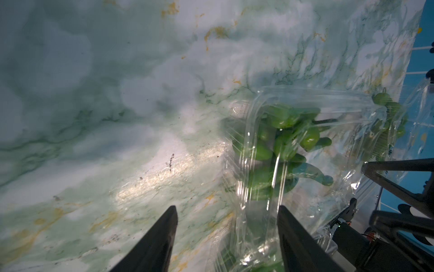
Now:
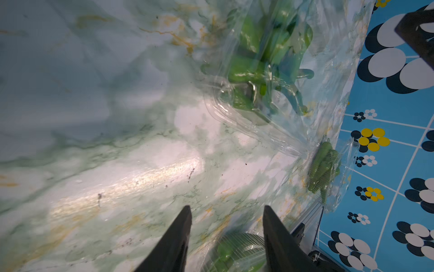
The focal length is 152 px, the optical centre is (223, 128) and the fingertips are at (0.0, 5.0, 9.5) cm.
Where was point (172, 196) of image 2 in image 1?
[153, 188]
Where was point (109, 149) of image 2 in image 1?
[43, 146]
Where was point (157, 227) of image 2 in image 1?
[145, 221]
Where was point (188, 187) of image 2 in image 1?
[172, 176]
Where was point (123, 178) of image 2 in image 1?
[78, 176]
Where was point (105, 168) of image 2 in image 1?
[49, 168]
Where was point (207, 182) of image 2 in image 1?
[197, 167]
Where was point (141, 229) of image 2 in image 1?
[125, 225]
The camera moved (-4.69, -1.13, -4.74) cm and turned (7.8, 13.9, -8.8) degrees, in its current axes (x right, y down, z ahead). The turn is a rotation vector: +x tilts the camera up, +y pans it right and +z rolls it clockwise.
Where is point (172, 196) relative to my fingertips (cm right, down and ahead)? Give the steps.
In image 1: (153, 188)
Lens distortion: small
Corrected for the turn = (153, 188) rotated by (-7.8, -13.9, 8.8) degrees = (81, 209)
Shift in x = 81 - 172 = -91 px
Pixels from centre = 81 - 223 = -142 px
Depth = (focal length * move right - pixels from centre * move ahead) / shift = (152 * (-4.69) - (-142) * (-4.74)) / (-91) = (-712.88 - 673.08) / (-91) = -1385.96 / (-91) = 15.2 cm
Right of the camera: about -5.2 cm
Down from the camera: about 6.4 cm
From the fingertips = (right, down, depth) - fingertips = (-5.2, 6.4, 15.2) - (0.0, 5.0, 9.5) = (-5.2, 1.4, 5.7) cm
Between the fingers? no
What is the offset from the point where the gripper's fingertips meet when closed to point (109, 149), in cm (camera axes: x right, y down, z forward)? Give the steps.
In image 1: (43, 146)
Lens distortion: small
Corrected for the turn = (43, 146) rotated by (-7.8, -13.9, 8.8) degrees = (-93, 135)
Shift in x = -93 - 109 = -202 px
Pixels from centre = -93 - 223 = -316 px
Depth = (focal length * move right - pixels from centre * move ahead) / shift = (152 * (-4.69) - (-316) * (-4.74)) / (-202) = (-712.88 - 1497.84) / (-202) = -2210.72 / (-202) = 10.9 cm
Right of the camera = (x - centre x) * depth / focal length = (109 - 223) * 10.9 / 152 = -8.2 cm
Down from the camera = (y - centre y) * depth / focal length = (149 - 128) * 10.9 / 152 = 1.5 cm
From the fingertips = (right, down, depth) - fingertips = (-8.2, 1.5, 10.9) - (0.0, 5.0, 9.5) = (-8.2, -3.5, 1.4) cm
Between the fingers? no
